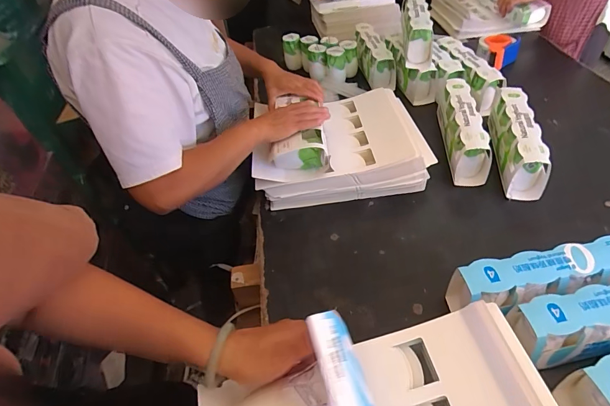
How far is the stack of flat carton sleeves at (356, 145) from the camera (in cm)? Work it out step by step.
Edges: (251, 171), (430, 148)
True size ≈ 40.2 cm
Size in the image = √((430 - 251)² + (171 - 148)²) = 180 px
Focal length ≈ 360 px
Distance = focal length × true size / size in the image = 360 × 40.2 / 180 = 80.4 cm
